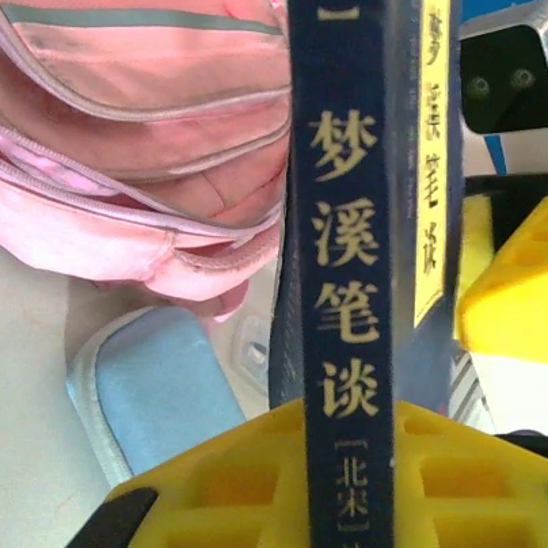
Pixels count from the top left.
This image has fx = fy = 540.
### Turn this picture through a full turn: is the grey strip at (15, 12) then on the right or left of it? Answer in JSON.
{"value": "left"}

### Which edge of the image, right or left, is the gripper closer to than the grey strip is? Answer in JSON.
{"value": "right"}

